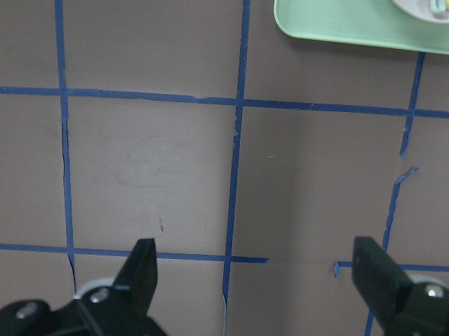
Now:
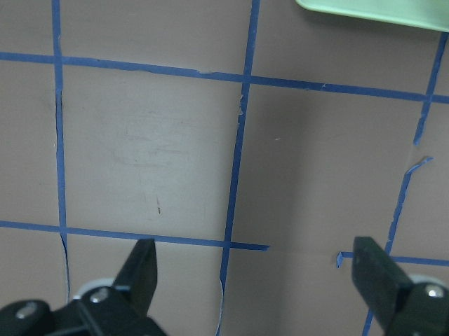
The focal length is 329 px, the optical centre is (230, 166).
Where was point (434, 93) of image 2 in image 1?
[416, 108]
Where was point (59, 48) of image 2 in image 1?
[65, 81]
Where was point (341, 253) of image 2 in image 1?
[338, 262]
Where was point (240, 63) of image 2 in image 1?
[233, 88]
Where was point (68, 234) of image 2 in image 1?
[75, 254]
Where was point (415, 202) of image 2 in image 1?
[406, 211]
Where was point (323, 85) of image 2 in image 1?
[312, 104]
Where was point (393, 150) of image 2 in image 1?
[381, 163]
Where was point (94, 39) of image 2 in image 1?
[96, 71]
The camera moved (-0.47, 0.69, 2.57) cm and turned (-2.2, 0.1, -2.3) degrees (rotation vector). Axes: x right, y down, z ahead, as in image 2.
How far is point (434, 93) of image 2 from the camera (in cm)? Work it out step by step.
Match in image 1: (416, 108)
Lens distortion: small
With the camera's turn undone = (416, 108) rotated by (2.2, -0.1, 2.3) degrees = (419, 103)
Parallax in x = 419 − 434 = -15 px
Pixels from centre = 419 − 230 = 189 px
Depth = (focal length × move right − pixels from centre × move ahead) / parallax = (329 × (-0.47) − 189 × 2.57) / (-15) = (-154.63 − 485.73) / (-15) = -640.36 / (-15) = 42.7 cm
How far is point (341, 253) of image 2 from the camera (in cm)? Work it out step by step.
Match in image 1: (338, 262)
Lens distortion: small
With the camera's turn undone = (338, 262) rotated by (2.2, -0.1, 2.3) degrees = (333, 253)
Parallax in x = 333 − 341 = -8 px, too small to triangulate
Estimated depth ≈ 48.8 cm
